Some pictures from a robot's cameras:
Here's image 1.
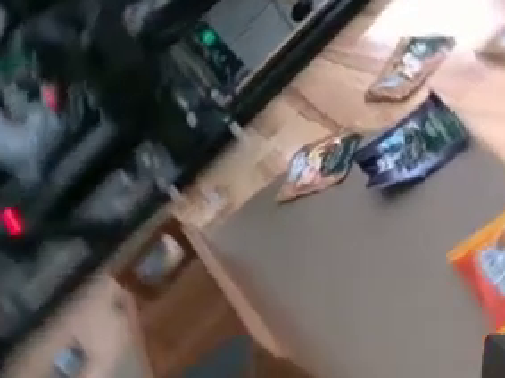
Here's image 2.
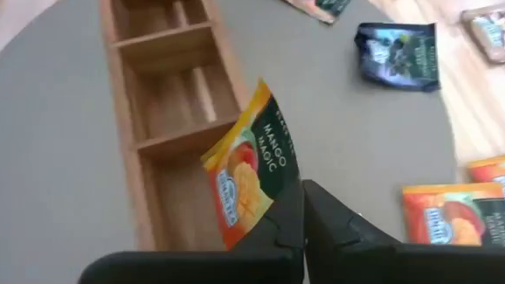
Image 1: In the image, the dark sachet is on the right.
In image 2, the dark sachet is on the right.
